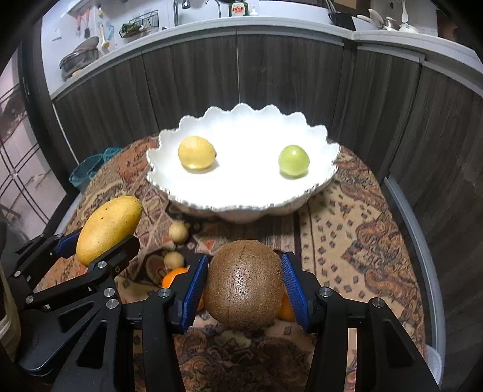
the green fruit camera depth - 25.3 cm
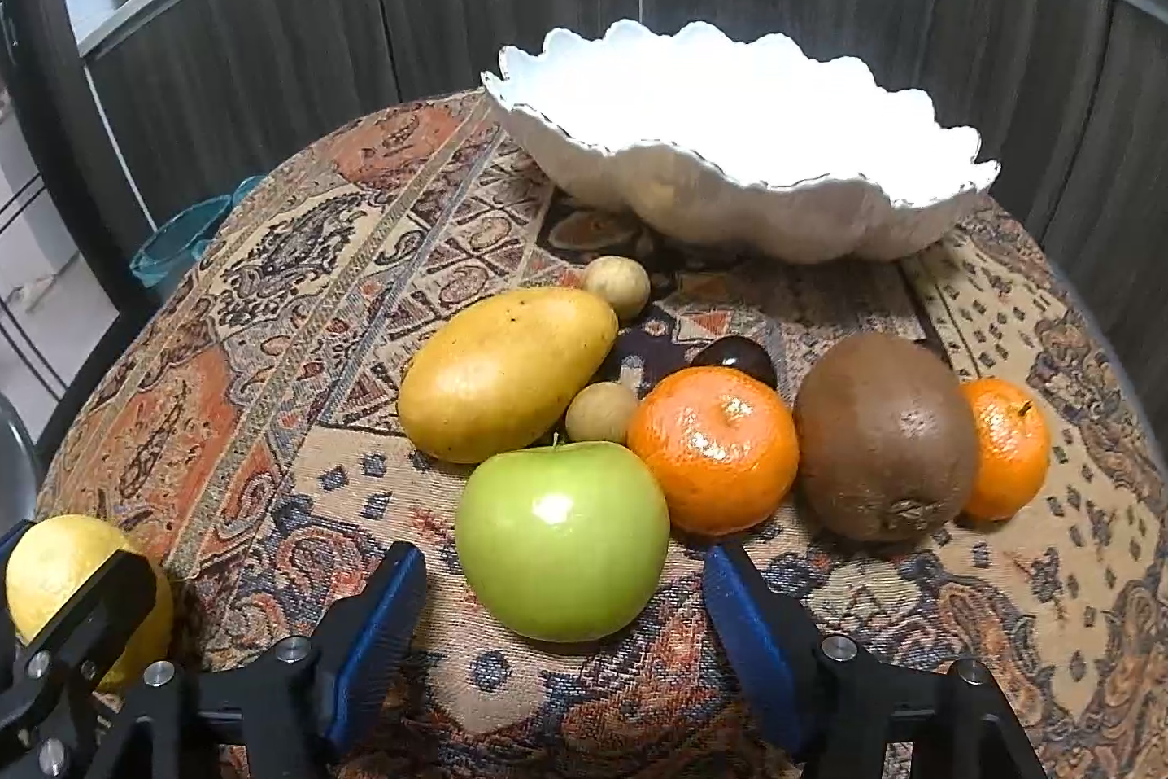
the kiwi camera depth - 10.2 cm
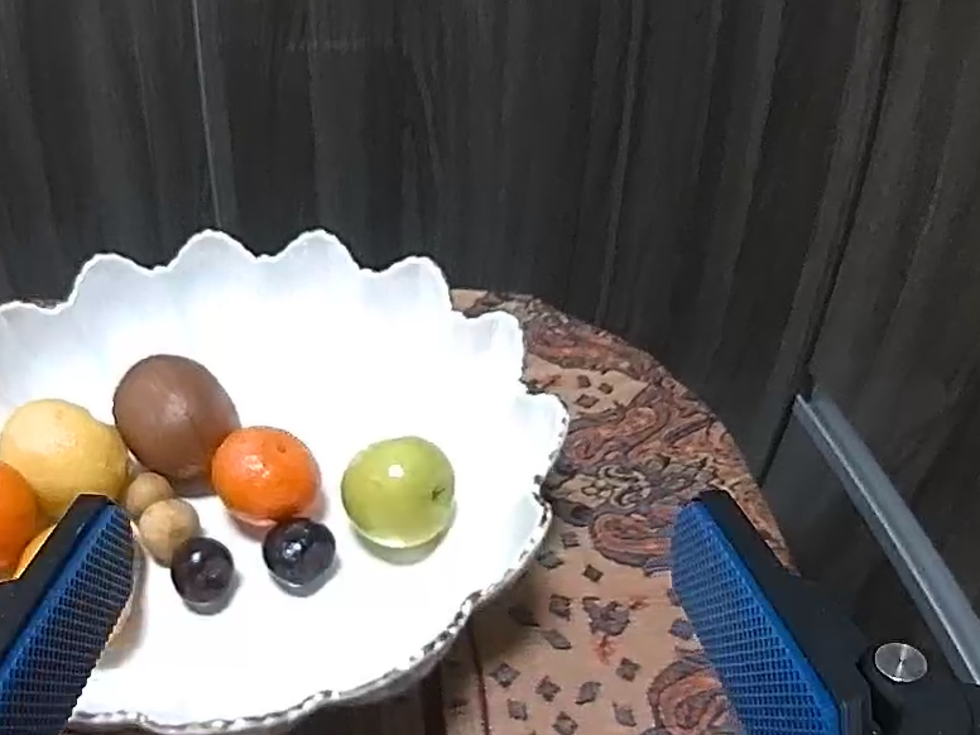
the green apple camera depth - 30.6 cm
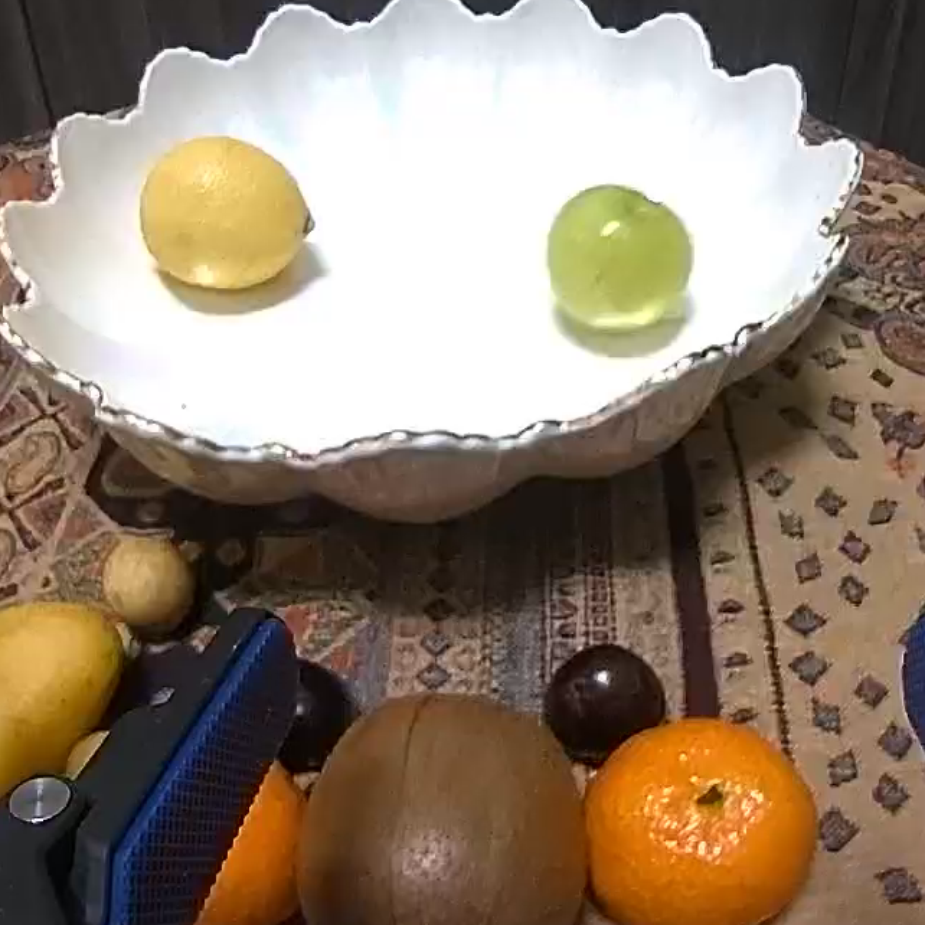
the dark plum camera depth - 18.7 cm
